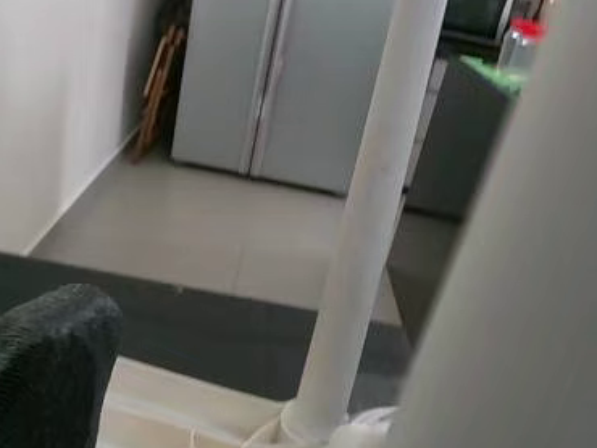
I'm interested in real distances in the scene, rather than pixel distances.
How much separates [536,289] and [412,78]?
29.5 centimetres

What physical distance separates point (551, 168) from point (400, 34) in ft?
0.976

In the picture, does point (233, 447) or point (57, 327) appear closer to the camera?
point (57, 327)

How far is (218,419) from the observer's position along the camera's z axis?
1.510 ft

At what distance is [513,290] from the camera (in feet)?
0.263

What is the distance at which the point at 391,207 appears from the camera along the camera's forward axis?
0.370 metres

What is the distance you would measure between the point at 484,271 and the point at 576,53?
29mm

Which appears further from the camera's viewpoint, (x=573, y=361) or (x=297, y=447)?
(x=297, y=447)

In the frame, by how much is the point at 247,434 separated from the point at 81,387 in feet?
1.280

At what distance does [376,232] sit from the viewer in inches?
14.58

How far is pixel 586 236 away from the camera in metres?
0.072

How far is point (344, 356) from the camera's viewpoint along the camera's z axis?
42.2 centimetres

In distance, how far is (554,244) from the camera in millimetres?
75

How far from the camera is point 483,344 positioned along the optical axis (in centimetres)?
8.5

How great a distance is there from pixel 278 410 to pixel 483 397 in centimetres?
40.5

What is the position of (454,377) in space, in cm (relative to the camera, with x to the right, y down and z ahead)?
(2.1, 2.1, 9.0)

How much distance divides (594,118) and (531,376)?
0.030 m

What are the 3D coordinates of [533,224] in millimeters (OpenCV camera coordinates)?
(27, 0, 78)

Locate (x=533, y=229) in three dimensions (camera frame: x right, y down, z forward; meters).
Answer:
(0.027, 0.001, 0.078)

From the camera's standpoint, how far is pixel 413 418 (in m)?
0.100
